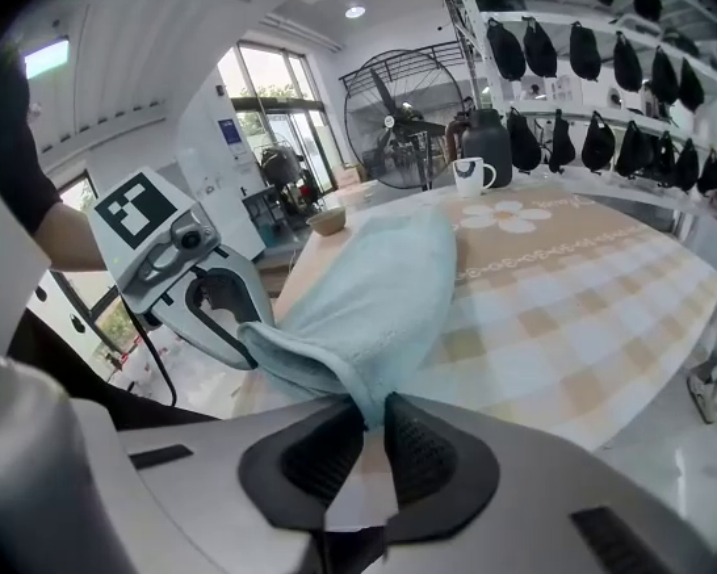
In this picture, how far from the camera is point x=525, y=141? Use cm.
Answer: About 54.0 centimetres.
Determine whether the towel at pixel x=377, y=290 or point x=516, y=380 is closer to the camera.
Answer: I'd say point x=516, y=380.
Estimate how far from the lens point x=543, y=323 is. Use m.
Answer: Close to 0.131 metres.
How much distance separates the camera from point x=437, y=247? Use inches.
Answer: Maybe 8.7 inches.
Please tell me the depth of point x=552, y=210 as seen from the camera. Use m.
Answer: I'd say 0.272 metres.
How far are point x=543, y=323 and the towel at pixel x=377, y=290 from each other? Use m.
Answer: Looks like 0.165 metres.
